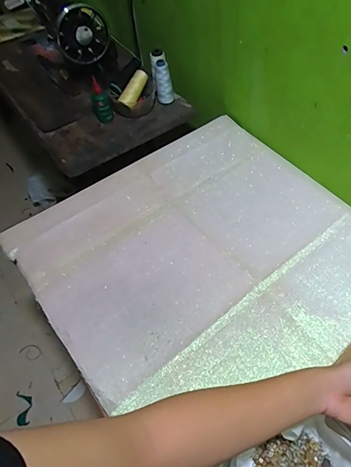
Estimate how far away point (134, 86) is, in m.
0.900
